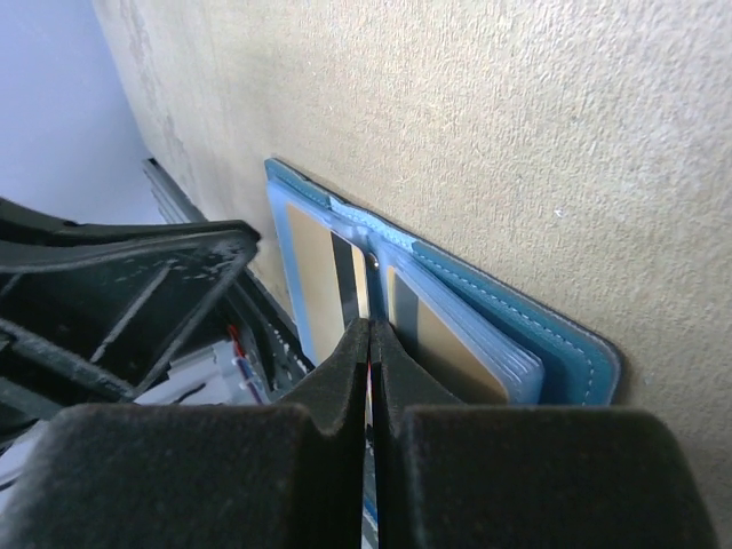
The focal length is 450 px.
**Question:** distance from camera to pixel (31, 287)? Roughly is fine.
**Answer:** Somewhere near 169 mm.

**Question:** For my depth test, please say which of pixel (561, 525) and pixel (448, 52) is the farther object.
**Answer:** The more distant is pixel (448, 52).

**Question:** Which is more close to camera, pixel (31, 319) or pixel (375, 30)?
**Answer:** Looks like pixel (375, 30).

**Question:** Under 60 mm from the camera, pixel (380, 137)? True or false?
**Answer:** False.

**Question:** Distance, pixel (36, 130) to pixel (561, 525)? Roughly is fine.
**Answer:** Best guess: 648 mm.

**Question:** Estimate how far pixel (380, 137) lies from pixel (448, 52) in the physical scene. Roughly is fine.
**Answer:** Close to 35 mm.

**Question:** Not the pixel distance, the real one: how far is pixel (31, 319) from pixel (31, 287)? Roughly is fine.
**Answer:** About 12 mm.

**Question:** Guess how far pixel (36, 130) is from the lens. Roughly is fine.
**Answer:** Pixel (36, 130) sits about 506 mm away.

